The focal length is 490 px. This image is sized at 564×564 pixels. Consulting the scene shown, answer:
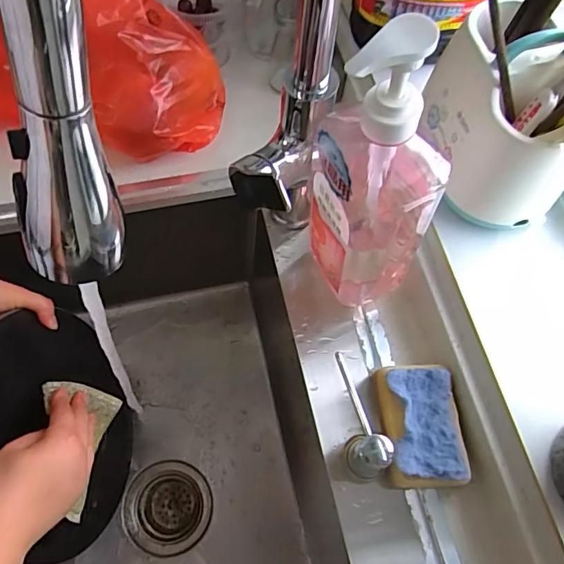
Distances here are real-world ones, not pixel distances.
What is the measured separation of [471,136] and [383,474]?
0.983 feet

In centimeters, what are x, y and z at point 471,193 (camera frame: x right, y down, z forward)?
(16.7, -7.8, 44.9)

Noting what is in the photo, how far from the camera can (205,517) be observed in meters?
0.613

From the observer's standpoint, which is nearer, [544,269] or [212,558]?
[544,269]

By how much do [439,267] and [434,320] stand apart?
0.057 m

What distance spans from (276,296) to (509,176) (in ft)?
1.272

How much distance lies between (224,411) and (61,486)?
0.985 ft

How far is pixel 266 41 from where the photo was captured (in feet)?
2.101

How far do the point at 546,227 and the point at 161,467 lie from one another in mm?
528

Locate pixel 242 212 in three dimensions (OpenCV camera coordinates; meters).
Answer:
(-0.050, -0.085, 0.608)

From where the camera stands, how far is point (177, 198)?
562mm

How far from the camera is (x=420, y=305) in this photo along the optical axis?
50.6 centimetres

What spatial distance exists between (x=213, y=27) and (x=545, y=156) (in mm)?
393

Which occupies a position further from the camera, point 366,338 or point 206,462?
point 206,462

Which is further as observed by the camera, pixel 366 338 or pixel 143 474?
pixel 143 474

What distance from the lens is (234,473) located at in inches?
25.09

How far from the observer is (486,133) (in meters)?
0.417

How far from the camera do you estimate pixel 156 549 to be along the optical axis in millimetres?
592

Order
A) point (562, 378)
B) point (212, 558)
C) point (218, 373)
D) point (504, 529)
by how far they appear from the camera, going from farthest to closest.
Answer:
point (218, 373) > point (212, 558) > point (562, 378) > point (504, 529)

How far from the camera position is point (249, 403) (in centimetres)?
66.3

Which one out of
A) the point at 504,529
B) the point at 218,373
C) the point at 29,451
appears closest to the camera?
the point at 29,451

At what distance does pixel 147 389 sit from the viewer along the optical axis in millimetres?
671

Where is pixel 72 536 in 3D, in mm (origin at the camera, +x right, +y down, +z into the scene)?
(-211, 256, 473)
